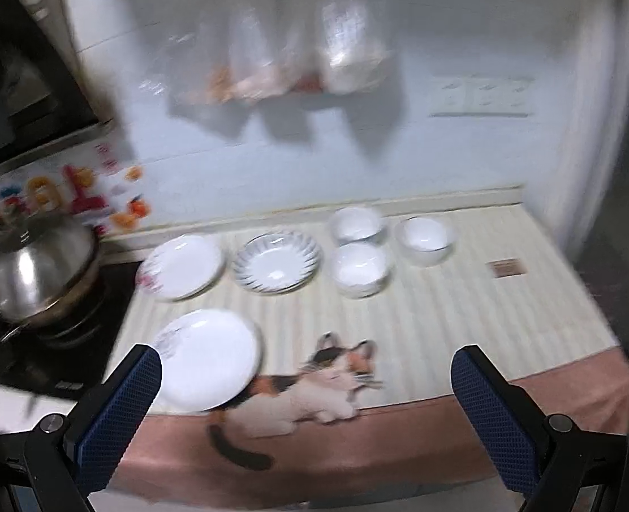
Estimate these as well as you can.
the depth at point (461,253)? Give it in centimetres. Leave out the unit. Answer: 69.5
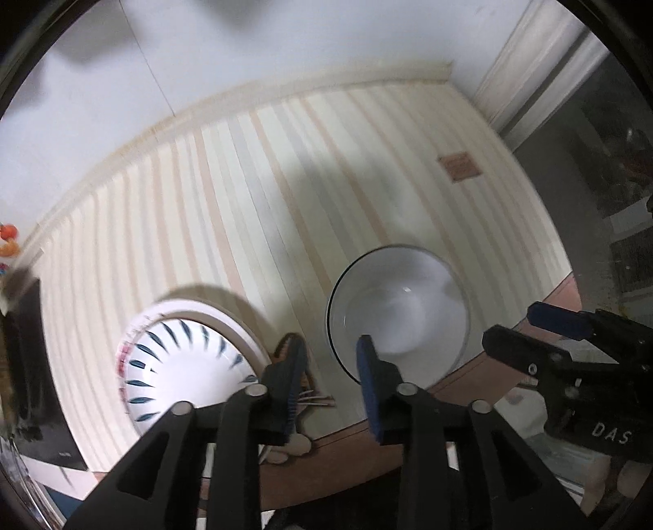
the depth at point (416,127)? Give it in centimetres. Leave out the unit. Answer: 33.0
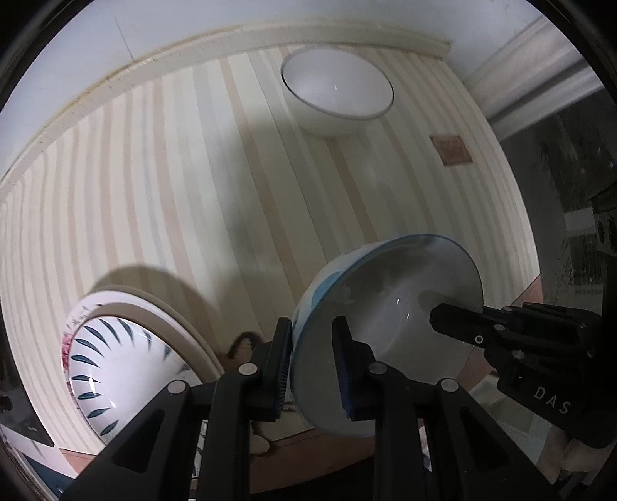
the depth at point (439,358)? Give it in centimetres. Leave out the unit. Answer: 13.7
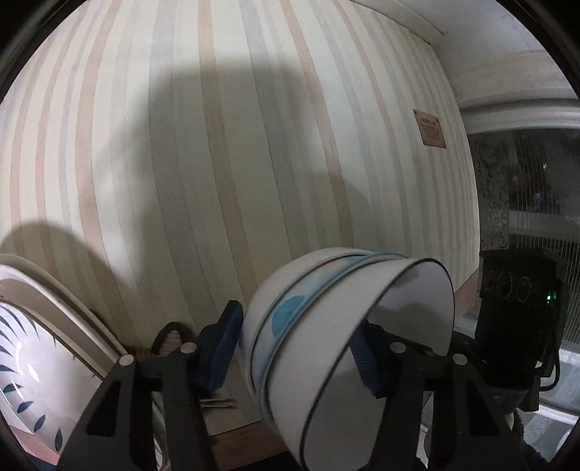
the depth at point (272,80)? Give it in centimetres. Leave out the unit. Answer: 13.1
